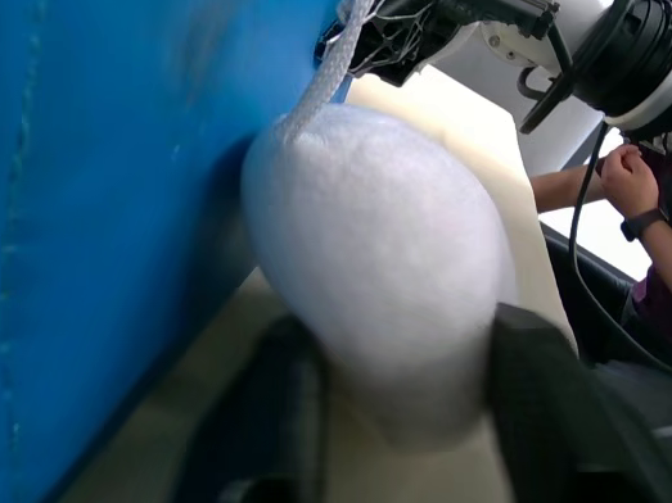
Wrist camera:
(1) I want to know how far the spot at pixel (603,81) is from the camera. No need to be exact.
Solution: 10 in or so.
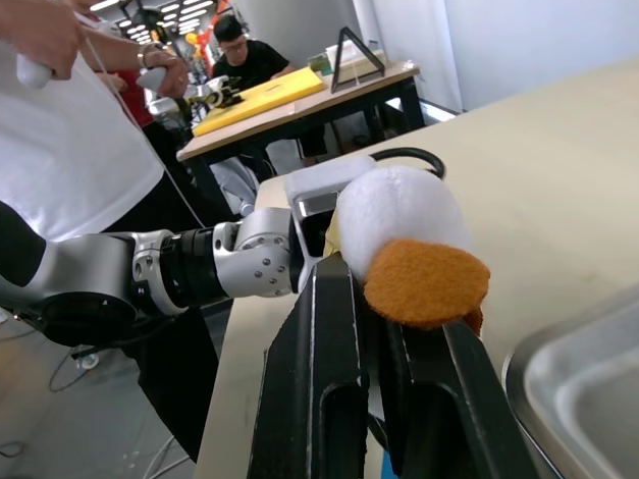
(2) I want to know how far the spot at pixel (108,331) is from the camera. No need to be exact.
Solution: 12 in or so.
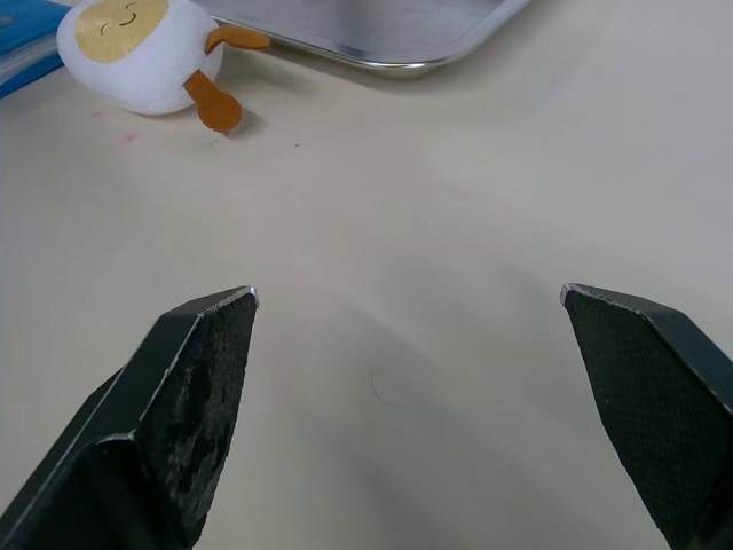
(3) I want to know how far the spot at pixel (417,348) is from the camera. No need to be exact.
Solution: 5 in or so.
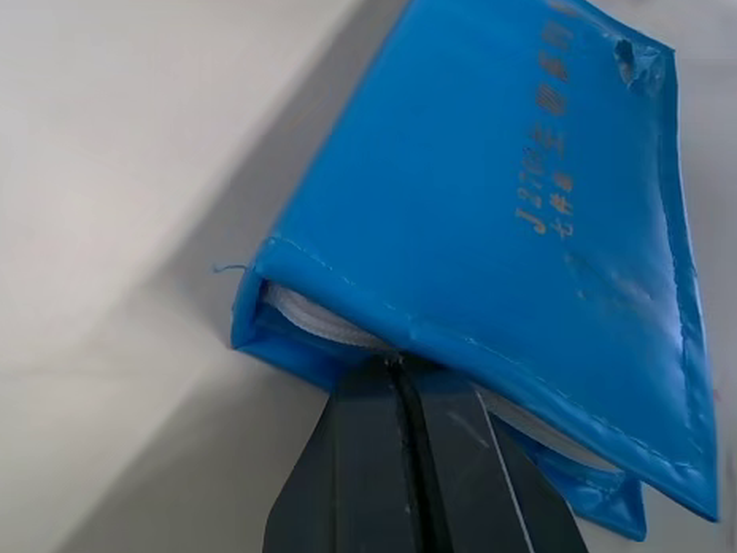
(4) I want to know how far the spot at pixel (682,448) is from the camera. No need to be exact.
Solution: 4 in or so.
